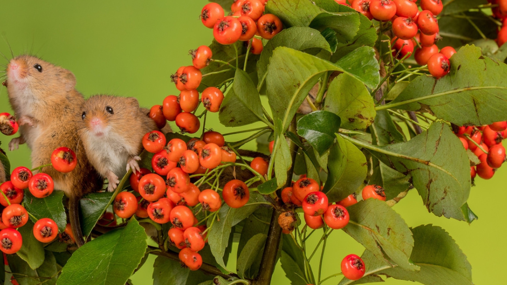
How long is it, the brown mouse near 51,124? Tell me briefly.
Taking its longest dimension, the brown mouse near 51,124 measures about 55 millimetres.
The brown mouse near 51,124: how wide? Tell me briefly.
For the brown mouse near 51,124, the width is 22 millimetres.
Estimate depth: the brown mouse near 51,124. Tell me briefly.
Measured from the camera, the brown mouse near 51,124 is 252 millimetres away.
